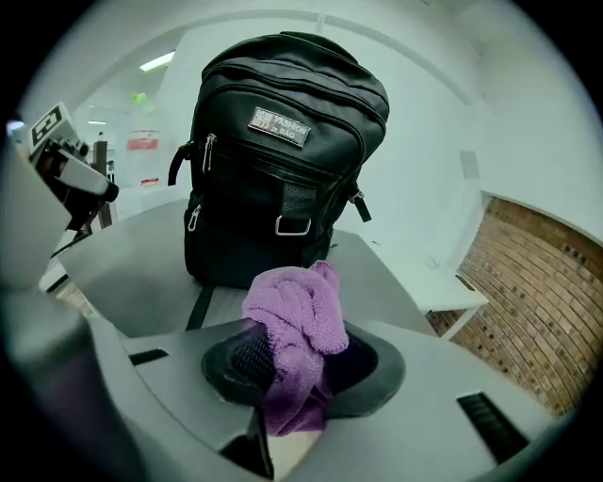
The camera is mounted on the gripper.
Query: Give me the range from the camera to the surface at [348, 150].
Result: 5.5 inches
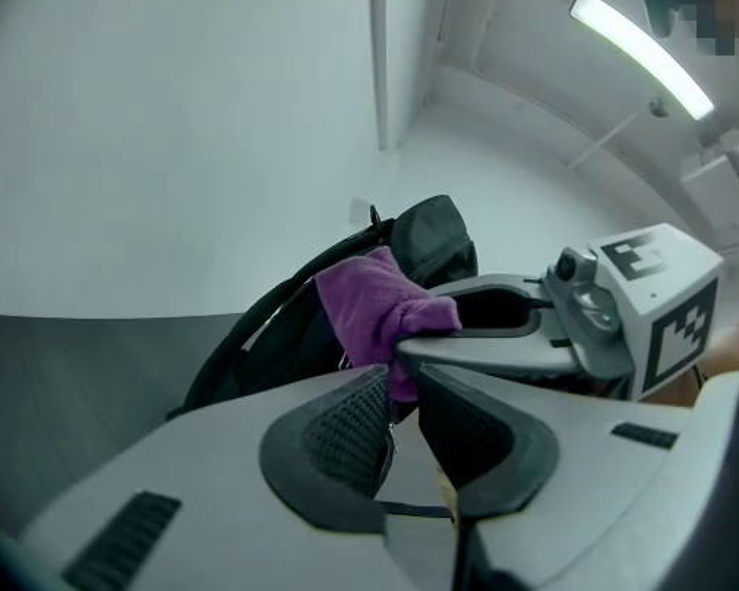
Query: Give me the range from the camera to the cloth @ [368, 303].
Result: 5.4 inches
